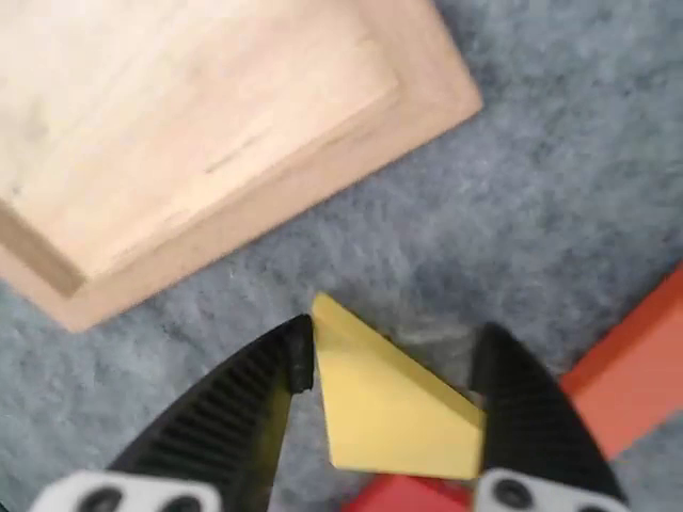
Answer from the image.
Operator: Which of the two, the spot at pixel [207, 335] or the red triangle near [630, 352], is further from the camera?
Robot: The spot at pixel [207, 335].
Operator: Estimate the distance that separates the spot at pixel [207, 335] and the red triangle near [630, 352]. Measure in centimeters. Roughly is fine.
Robot: About 11 cm.
Operator: I need the actual distance from the spot at pixel [542, 251] to the spot at pixel [613, 98], not the on-screen one. Measure in centimeters. Roughly is fine.
Robot: About 4 cm.
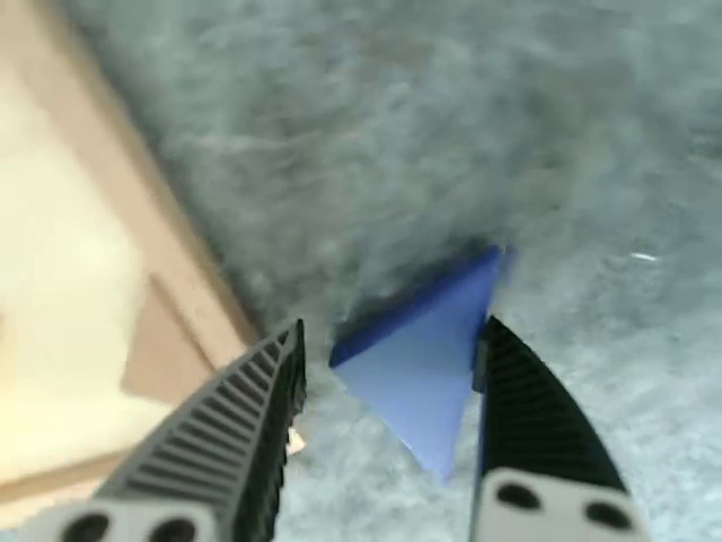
Operator: Which of the two, the spot at pixel [202, 430] or the dark blue triangle near [423, 360], is further from the camera?
Robot: The dark blue triangle near [423, 360].
Operator: Estimate the distance that separates the spot at pixel [349, 457] and the spot at pixel [238, 122]. Measure in centimeters. Roughly is fine.
Robot: About 9 cm.
Operator: I need the actual distance from the dark blue triangle near [423, 360] to the spot at pixel [28, 81], not the on-screen one. Measure in centimeters. Roughly is fine.
Robot: About 10 cm.
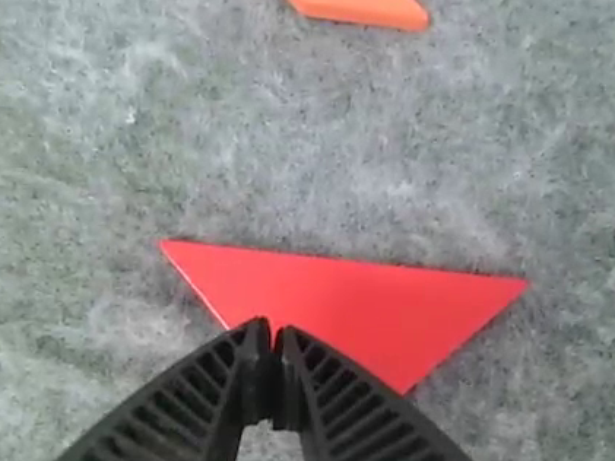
Operator: Which of the two, the spot at pixel [411, 31] or the spot at pixel [260, 450], is further from the camera?
Robot: The spot at pixel [411, 31].
Operator: Estimate the distance that separates the spot at pixel [570, 311] and the red triangle near [352, 302]. Measure in centimeters. Roughly is fine.
Robot: About 6 cm.
Operator: I need the actual distance from the spot at pixel [260, 450] to the spot at pixel [503, 86], not the on-screen one. Measure in centimeters. Roughly is fine.
Robot: About 12 cm.
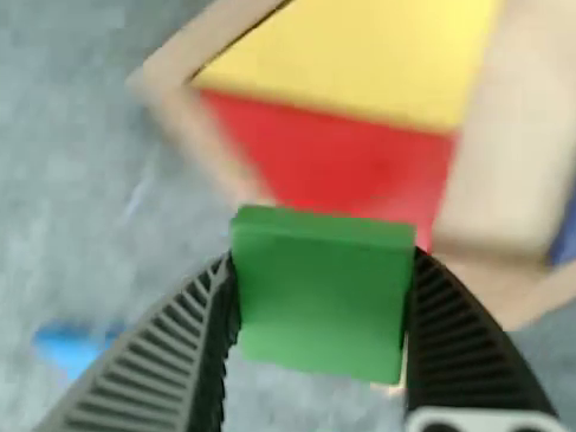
Operator: Which of the two, the square wooden tray near [232, 14] or the small blue triangle near [71, 345], is further from the camera?
Robot: The small blue triangle.
Operator: Estimate the distance that separates the spot at pixel [321, 146] and the small blue triangle near [71, 345]. Measure in centimeters. Roughly is fine.
Robot: About 11 cm.
Operator: I need the actual distance from the square wooden tray near [232, 14] to the spot at pixel [457, 269], not the on-screen one. Measure in centimeters. Roughly is fine.
Robot: About 9 cm.
